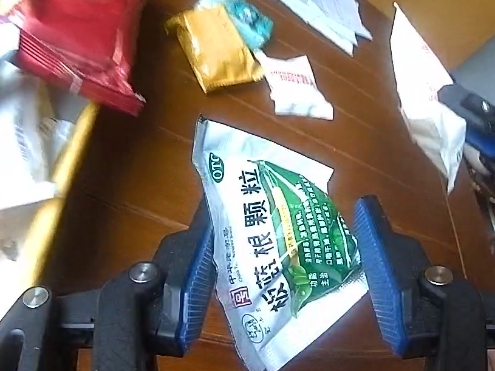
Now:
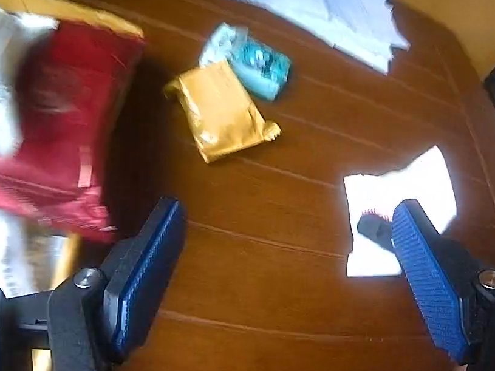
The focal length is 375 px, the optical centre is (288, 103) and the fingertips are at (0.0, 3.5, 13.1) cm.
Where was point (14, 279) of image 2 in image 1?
[24, 140]
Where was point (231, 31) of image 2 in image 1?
out of view
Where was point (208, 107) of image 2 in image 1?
[207, 43]
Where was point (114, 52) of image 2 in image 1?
out of view
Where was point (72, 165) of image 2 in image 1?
[107, 42]
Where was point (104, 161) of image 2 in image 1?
[131, 52]
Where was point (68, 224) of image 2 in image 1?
[94, 93]
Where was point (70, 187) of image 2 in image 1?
[102, 60]
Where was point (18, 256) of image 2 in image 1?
[31, 121]
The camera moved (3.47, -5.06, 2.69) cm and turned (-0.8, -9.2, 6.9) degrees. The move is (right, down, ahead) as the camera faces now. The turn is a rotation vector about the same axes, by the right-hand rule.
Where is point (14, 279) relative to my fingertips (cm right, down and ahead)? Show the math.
Match in image 1: (24, 140)
Lens distortion: too large to triangulate
Depth by eye ~ 11.4 cm
Right of the camera ~ -11.7 cm
Down from the camera ~ 7.5 cm
Offset = (right, down, depth) - fingertips = (-11.7, 7.5, 11.4) - (0.0, 3.5, 13.1) = (-11.7, 4.0, -1.7) cm
Would the fingertips close on that exact spot? no
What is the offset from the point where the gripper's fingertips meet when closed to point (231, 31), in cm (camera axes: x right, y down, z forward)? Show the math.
Match in image 1: out of view, so can't triangulate
Depth by eye ~ 34.7 cm
Right of the camera ~ -5.4 cm
Down from the camera ~ -6.8 cm
Offset = (right, down, depth) - fingertips = (-5.4, -6.8, 34.7) - (0.0, 3.5, 13.1) = (-5.4, -10.3, 21.6) cm
Would the fingertips close on that exact spot? no
